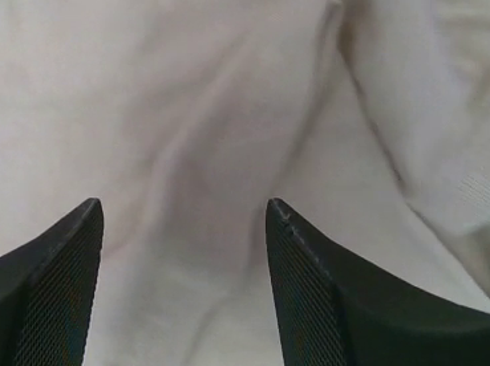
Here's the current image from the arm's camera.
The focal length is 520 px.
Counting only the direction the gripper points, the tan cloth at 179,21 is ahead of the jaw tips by 73 mm.
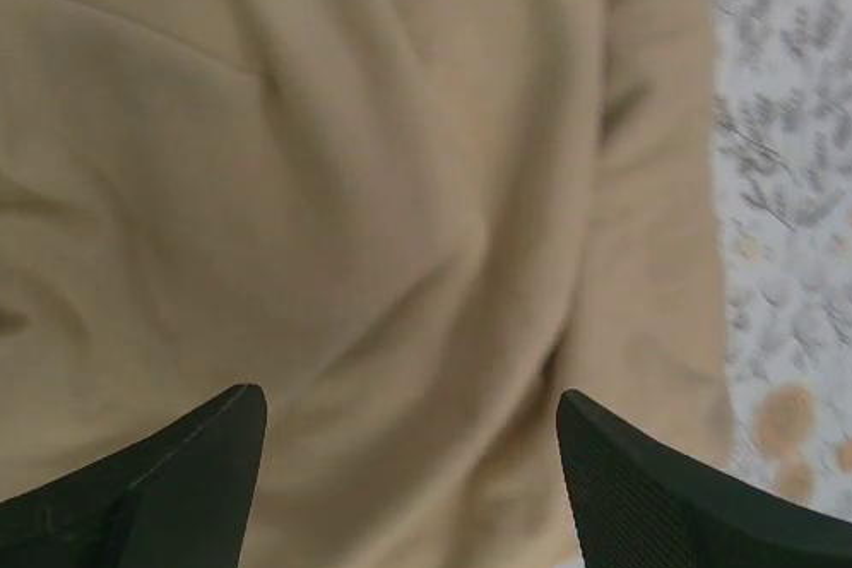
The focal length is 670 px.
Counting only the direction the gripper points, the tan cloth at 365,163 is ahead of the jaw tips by 56 mm.
